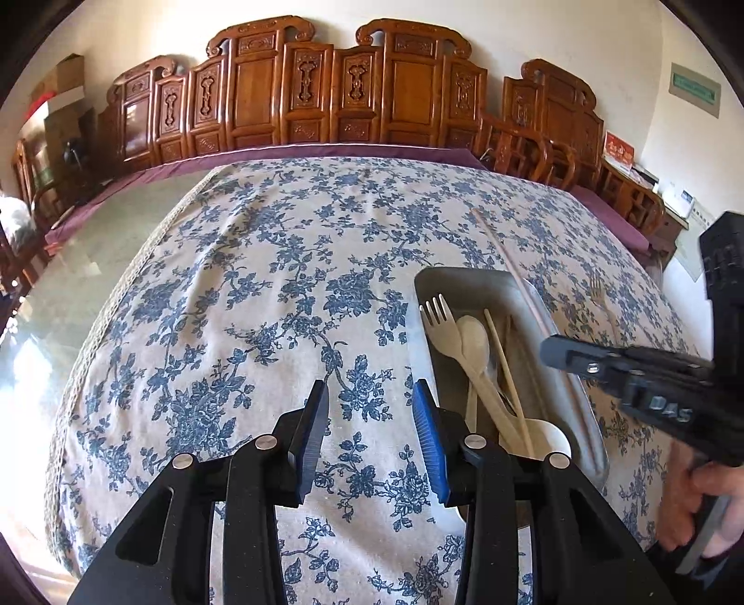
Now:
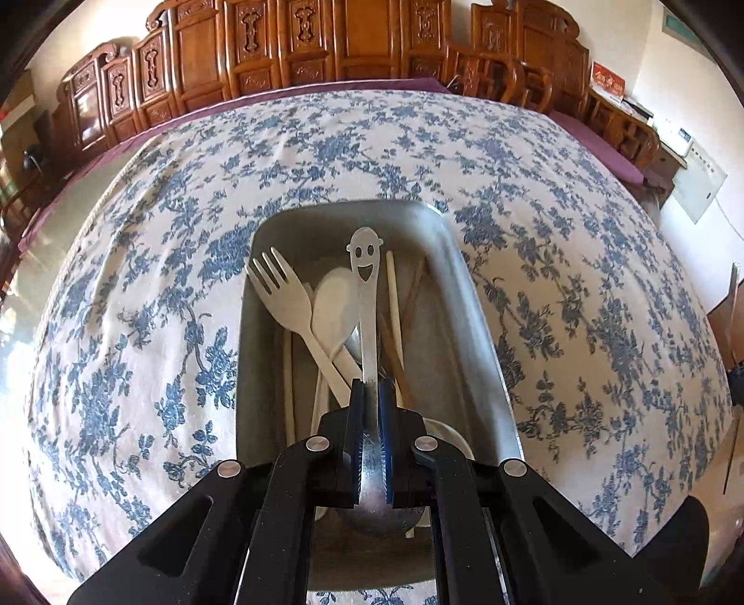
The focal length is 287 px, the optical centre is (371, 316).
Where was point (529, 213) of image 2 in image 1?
[569, 284]
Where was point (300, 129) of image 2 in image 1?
[381, 192]
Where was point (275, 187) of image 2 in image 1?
[378, 243]
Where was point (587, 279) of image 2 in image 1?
[611, 334]
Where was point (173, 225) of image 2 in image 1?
[279, 257]
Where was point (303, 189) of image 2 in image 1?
[404, 249]
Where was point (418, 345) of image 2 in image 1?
[514, 376]
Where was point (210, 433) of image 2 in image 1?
[359, 443]
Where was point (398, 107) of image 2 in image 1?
[457, 182]
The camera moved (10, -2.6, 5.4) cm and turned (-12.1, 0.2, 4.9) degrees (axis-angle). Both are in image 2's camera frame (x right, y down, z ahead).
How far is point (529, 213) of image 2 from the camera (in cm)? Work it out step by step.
In image 1: (569, 284)
Lens distortion: too large to triangulate
Estimated depth ≈ 26.7 cm
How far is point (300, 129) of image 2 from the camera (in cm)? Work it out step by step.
In image 1: (381, 192)
Lens distortion: too large to triangulate
Estimated depth ≈ 35.7 cm
